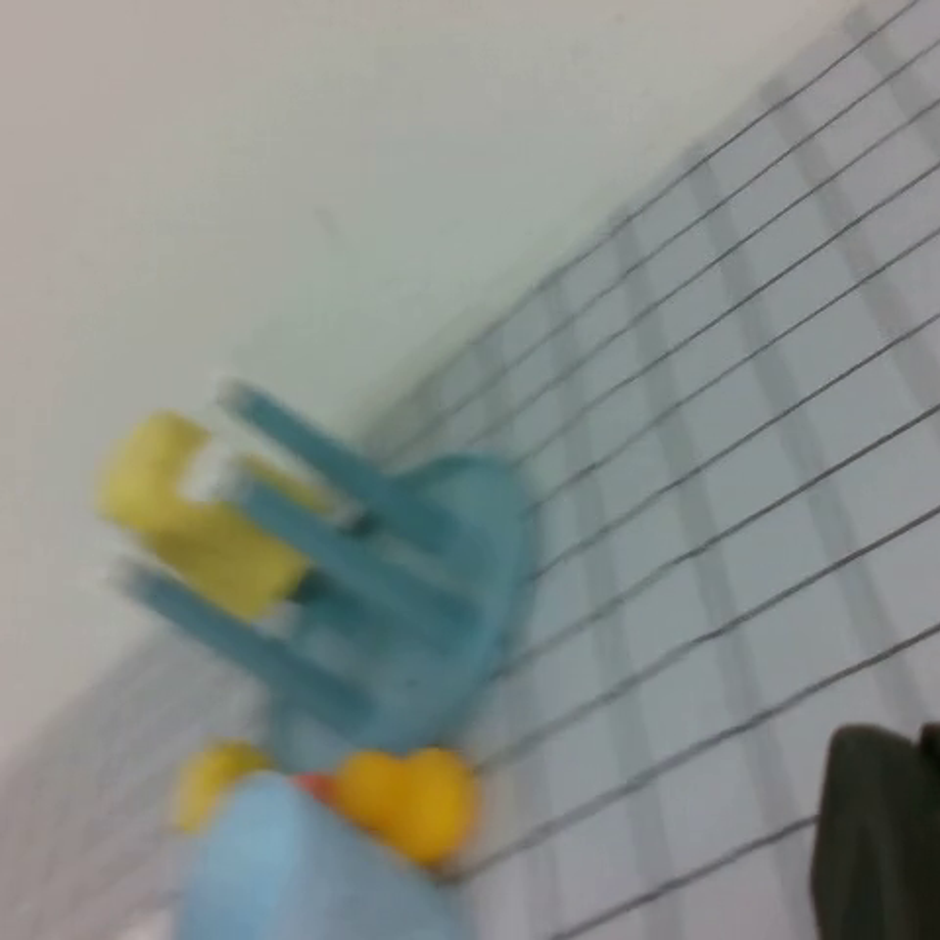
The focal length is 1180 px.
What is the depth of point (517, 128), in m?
0.55
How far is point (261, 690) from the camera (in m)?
0.57
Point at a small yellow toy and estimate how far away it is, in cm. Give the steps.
Position in the image: (245, 568)
Opposite edges: (121, 444), (293, 586)
Size in pixels = √((293 - 121)² + (586 - 444)²) = 223 px
True size ≈ 9.0 cm
Distance = focal length · true size / size in pixels = 1180 · 9.0 / 223 = 47.6 cm
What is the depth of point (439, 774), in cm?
41.6
